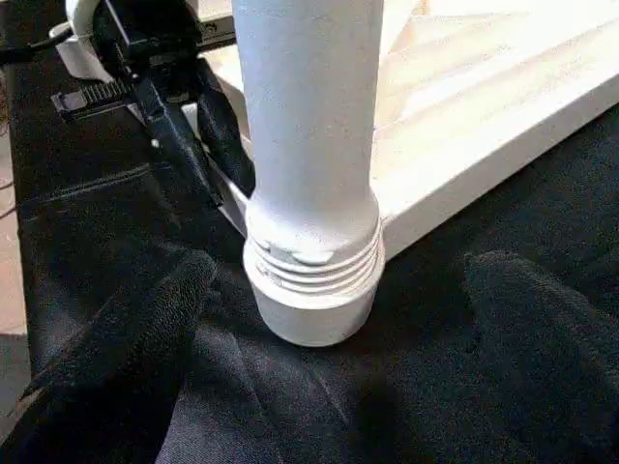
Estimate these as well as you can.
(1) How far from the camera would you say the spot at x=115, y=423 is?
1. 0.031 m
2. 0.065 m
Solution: 2
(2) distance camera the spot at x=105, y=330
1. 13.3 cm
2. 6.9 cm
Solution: 2
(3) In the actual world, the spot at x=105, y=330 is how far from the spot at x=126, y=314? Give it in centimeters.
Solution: 0.5 cm.
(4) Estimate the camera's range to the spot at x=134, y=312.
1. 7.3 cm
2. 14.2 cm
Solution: 1
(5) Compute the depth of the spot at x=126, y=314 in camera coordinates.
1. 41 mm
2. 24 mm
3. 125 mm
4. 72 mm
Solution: 4
